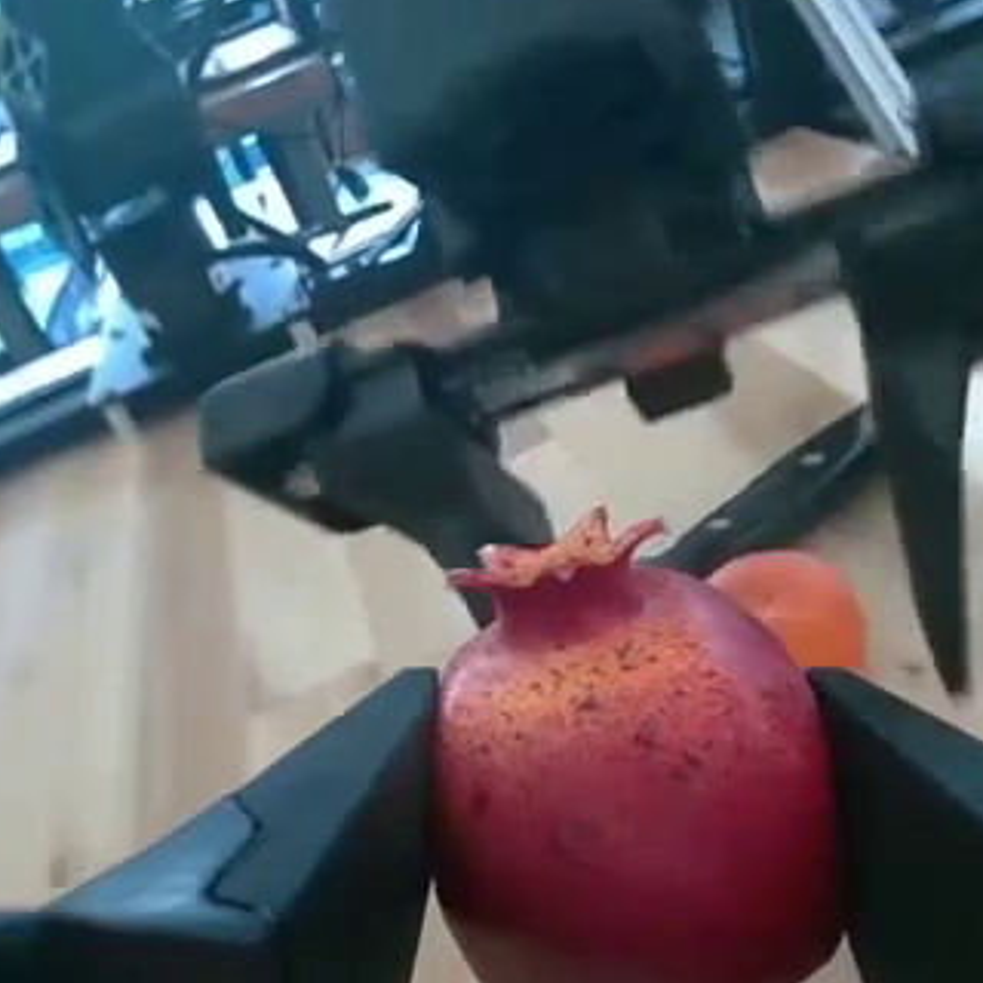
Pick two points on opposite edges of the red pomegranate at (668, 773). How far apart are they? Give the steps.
Actual size: about 3.7 cm
Opposite edges: (438, 781), (831, 768)
Size in pixels = sqrt((831 - 438)^2 + (781 - 768)^2) = 393 px
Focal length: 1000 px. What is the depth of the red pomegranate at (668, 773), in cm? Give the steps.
Depth = focal length * actual size / size in pixels = 1000 * 3.7 / 393 = 9.4 cm
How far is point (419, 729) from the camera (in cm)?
9.1
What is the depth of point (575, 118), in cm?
16.3
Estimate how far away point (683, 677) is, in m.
0.09
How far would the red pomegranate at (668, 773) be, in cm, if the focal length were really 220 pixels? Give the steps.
Depth = focal length * actual size / size in pixels = 220 * 3.7 / 393 = 2.1 cm
